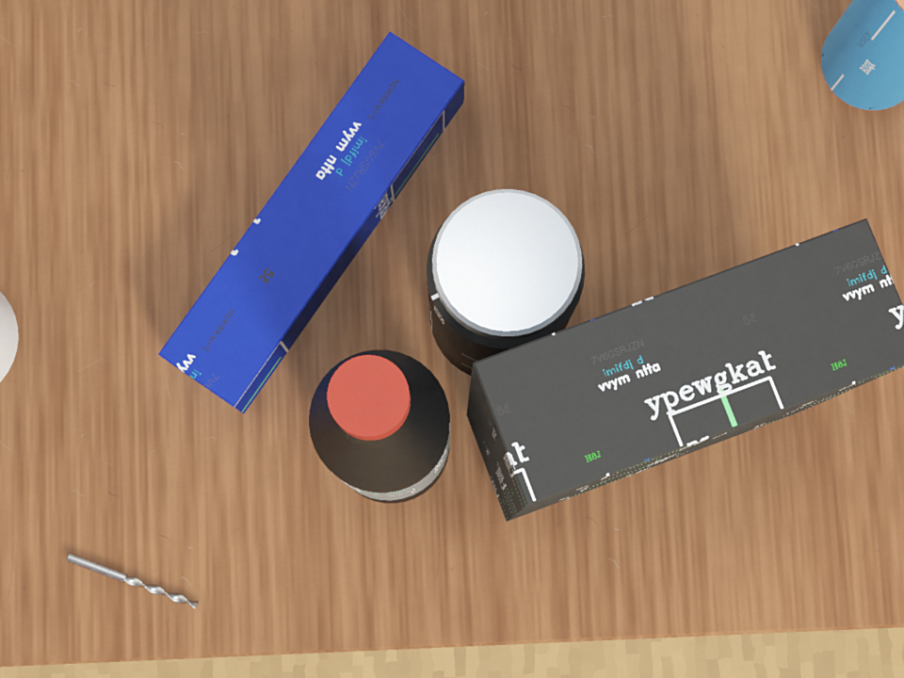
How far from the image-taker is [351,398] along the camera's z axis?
0.569 m

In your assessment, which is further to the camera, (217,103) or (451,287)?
(217,103)

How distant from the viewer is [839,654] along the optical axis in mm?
1606

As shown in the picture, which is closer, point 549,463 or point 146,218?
point 549,463

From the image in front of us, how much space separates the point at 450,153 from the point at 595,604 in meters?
0.245

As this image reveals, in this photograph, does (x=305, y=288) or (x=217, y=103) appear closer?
(x=305, y=288)

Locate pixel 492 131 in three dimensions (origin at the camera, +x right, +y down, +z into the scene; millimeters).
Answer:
(22, -109, 822)

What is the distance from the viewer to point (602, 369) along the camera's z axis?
59.4 cm

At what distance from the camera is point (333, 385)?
22.43 inches

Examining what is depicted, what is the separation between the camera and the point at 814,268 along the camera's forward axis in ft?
1.967

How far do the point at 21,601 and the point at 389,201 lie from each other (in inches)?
10.84

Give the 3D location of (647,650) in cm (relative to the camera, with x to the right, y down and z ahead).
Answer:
(20.1, 32.1, 160.6)

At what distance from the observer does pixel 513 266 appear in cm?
66.2

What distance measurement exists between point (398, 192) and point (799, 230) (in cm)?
21.0

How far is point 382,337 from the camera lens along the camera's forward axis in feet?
2.644

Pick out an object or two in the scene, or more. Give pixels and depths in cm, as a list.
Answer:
- bottle (381,425): 56.8 cm

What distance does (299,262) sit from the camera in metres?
0.772
